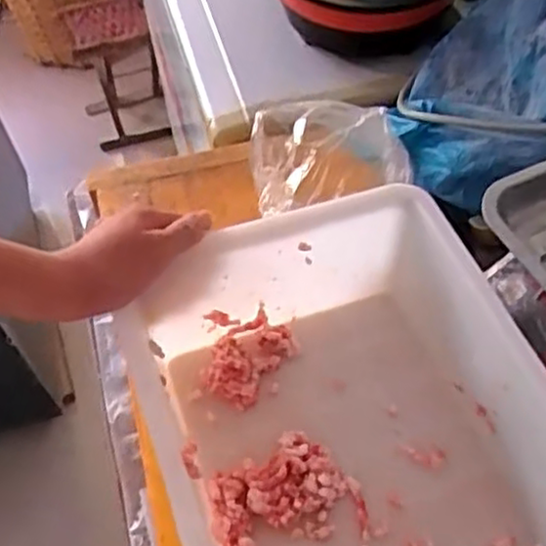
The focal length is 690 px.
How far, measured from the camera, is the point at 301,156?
0.733m

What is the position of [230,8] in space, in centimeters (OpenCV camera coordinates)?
(-7.1, -45.8, 133.8)

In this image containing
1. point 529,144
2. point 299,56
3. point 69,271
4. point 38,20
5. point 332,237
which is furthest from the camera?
point 38,20

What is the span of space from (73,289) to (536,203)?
0.416 m

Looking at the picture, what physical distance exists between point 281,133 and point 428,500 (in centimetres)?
43.9

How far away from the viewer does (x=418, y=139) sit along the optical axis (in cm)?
78.7

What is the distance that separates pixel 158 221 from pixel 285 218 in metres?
0.107

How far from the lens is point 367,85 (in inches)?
36.02

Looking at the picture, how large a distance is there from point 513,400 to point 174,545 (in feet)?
0.956

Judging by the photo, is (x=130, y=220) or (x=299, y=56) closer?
(x=130, y=220)

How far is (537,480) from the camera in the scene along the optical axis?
49.8 cm

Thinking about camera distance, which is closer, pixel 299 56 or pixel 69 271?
pixel 69 271

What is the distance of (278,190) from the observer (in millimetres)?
751

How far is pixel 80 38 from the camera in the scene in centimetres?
193.4

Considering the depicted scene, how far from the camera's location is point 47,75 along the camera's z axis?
2.459 m

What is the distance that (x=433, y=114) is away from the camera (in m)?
0.774

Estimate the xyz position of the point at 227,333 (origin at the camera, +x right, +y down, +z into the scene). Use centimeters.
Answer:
(-4.2, 5.9, 65.1)

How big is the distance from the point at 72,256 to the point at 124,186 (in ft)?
0.994

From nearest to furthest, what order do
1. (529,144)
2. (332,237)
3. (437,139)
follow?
(332,237), (529,144), (437,139)

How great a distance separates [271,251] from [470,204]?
252 mm

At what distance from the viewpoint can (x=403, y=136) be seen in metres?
0.800

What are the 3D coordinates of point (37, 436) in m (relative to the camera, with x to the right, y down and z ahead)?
(-0.527, 0.370, 1.555)

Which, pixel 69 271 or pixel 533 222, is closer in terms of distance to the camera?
pixel 69 271
